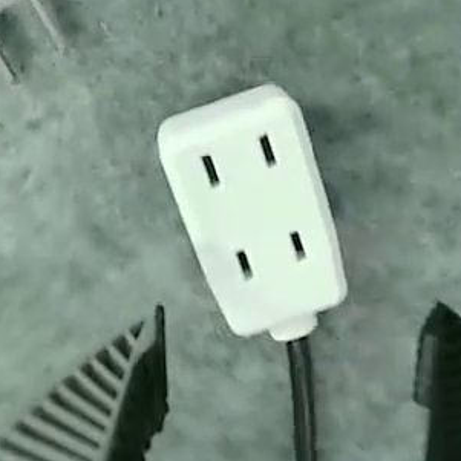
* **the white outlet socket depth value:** 14.3 centimeters
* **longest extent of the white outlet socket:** 5.0 centimeters
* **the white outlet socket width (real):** 3.0 centimeters
